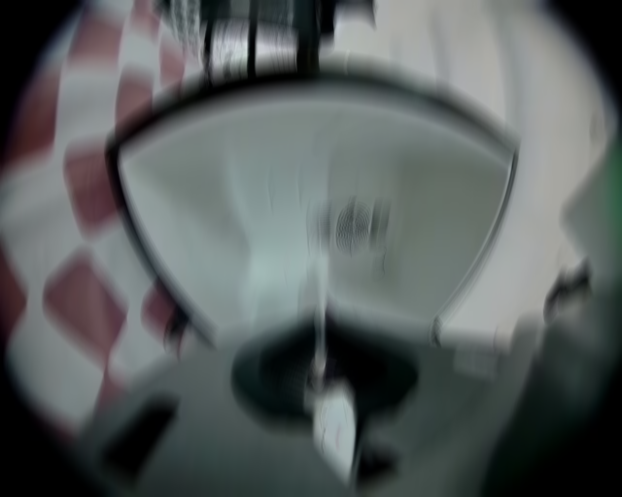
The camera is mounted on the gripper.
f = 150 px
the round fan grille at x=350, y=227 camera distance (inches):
13.9
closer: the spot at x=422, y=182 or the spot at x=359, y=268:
spot at x=422, y=182
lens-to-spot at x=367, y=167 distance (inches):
11.0
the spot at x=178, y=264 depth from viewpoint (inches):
5.4
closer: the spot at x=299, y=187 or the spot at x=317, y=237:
spot at x=299, y=187
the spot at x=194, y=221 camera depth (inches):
6.6
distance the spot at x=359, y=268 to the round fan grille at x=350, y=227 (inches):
5.7
